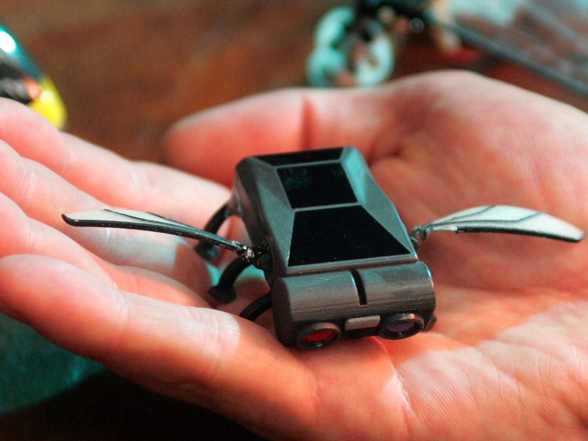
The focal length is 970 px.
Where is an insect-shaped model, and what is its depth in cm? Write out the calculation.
Position in the image: (329, 247)
Edges: (67, 218), (578, 239)
Size in pixels = √((578 - 67)² + (239 - 218)²) = 511 px
Real size ≈ 11.0 cm
Depth = focal length · real size / size in pixels = 970 · 11.0 / 511 = 20.9 cm
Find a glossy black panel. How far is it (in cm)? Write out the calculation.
Position in the image: (339, 236)
Edges: (292, 236), (403, 245)
Size in pixels = √((403 - 292)² + (245 - 236)²) = 111 px
Real size ≈ 2.4 cm
Depth = focal length · real size / size in pixels = 970 · 2.4 / 111 = 21.0 cm
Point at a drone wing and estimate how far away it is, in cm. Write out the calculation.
Position in the image: (153, 226)
Edges: (62, 215), (252, 250)
Size in pixels = √((252 - 62)² + (250 - 215)²) = 193 px
Real size ≈ 4.0 cm
Depth = focal length · real size / size in pixels = 970 · 4.0 / 193 = 20.1 cm
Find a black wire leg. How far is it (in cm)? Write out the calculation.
Position in the image: (212, 228)
Edges: (202, 258), (225, 203)
Size in pixels = √((225 - 202)² + (258 - 203)²) = 60 px
Real size ≈ 1.5 cm
Depth = focal length · real size / size in pixels = 970 · 1.5 / 60 = 24.2 cm
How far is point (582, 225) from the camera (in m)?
0.235
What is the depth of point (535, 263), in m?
0.235
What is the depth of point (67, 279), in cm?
17.8
